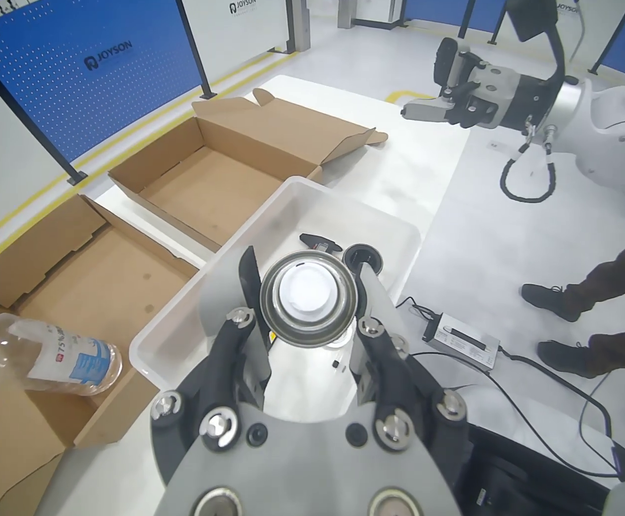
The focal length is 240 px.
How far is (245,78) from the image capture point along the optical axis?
2549 millimetres

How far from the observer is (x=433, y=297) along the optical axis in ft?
3.660

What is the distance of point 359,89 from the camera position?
7.701 ft

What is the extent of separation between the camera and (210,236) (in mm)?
406

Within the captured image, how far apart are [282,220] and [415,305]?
908 millimetres

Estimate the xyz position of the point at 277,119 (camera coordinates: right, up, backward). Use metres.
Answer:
(-0.080, 0.320, -0.548)

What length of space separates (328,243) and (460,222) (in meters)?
1.299

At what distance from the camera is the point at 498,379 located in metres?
0.894

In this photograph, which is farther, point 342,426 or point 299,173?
point 299,173

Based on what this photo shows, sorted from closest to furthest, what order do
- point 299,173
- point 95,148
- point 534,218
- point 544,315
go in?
point 299,173, point 544,315, point 534,218, point 95,148

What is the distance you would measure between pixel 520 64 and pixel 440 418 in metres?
4.128

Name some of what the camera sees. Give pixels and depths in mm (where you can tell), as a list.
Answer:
- clear bin [351, 213]
- metal cup [307, 305]: 108 mm

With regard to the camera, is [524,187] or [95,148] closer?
[524,187]

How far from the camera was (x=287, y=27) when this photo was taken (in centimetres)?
282.3

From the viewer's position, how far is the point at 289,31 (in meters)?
2.866

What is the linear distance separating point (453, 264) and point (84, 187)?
261.3 cm

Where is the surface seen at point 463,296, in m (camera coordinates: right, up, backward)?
(0.716, -0.179, -1.116)

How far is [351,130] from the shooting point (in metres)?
0.565
